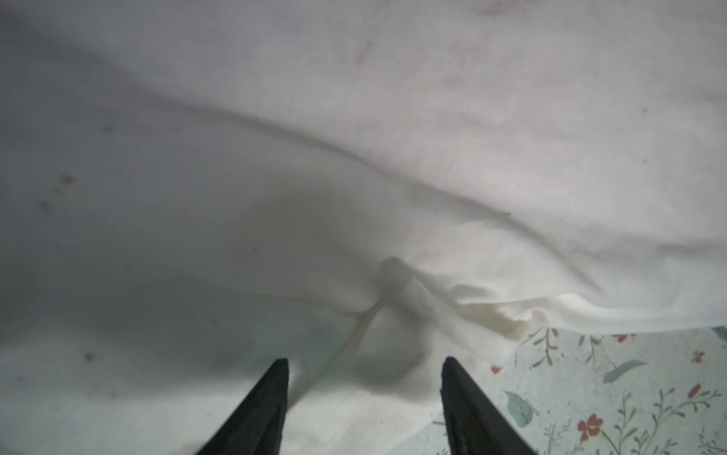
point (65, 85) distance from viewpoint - 7.8 centimeters
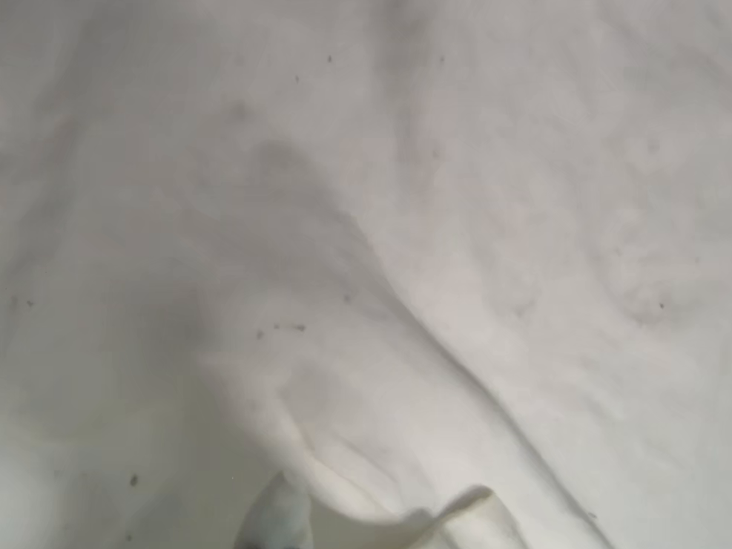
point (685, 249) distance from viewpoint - 21.9 centimeters
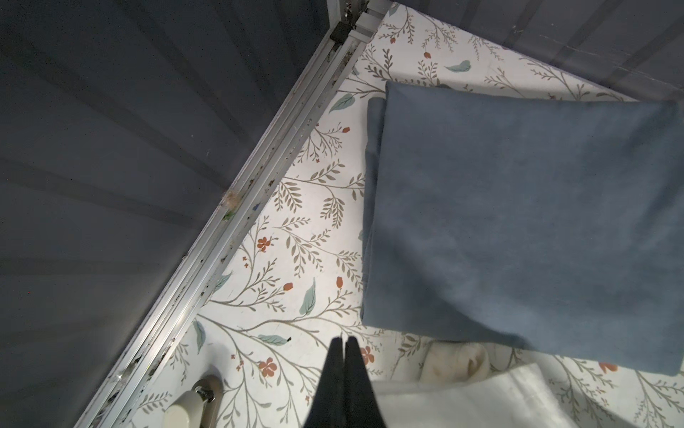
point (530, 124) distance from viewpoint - 21.4 centimeters
